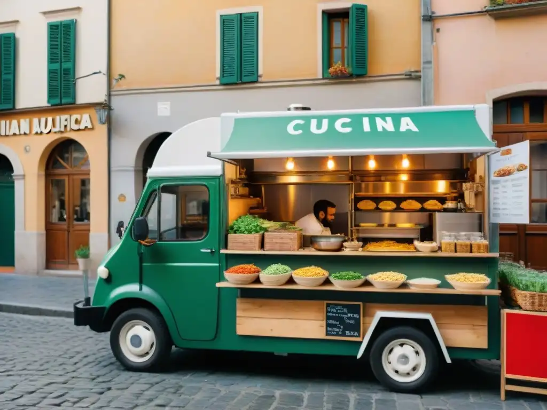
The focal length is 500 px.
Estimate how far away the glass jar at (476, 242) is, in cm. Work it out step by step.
Endpoints: (476, 232), (477, 253)
Actual span ≈ 22.2 cm
Span in pixels = √((477 - 476)² + (253 - 232)²) = 21 px
Distance = focal length · actual span / span in pixels = 500 · 22.2 / 21 = 528.6 cm
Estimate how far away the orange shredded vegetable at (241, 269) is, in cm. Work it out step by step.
Endpoints: (225, 270), (260, 269)
Actual span ≈ 39.6 cm
Span in pixels = √((260 - 225)² + (270 - 269)²) = 35 px
Distance = focal length · actual span / span in pixels = 500 · 39.6 / 35 = 565.7 cm
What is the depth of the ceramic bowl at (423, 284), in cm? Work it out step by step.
Endpoints: (406, 282), (440, 282)
Actual span ≈ 35.7 cm
Span in pixels = 440 - 406 = 34 px
Distance = focal length · actual span / span in pixels = 500 · 35.7 / 34 = 525.0 cm
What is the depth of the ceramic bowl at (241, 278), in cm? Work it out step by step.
Endpoints: (224, 276), (258, 277)
Actual span ≈ 37.6 cm
Span in pixels = √((258 - 224)² + (277 - 276)²) = 34 px
Distance = focal length · actual span / span in pixels = 500 · 37.6 / 34 = 552.9 cm
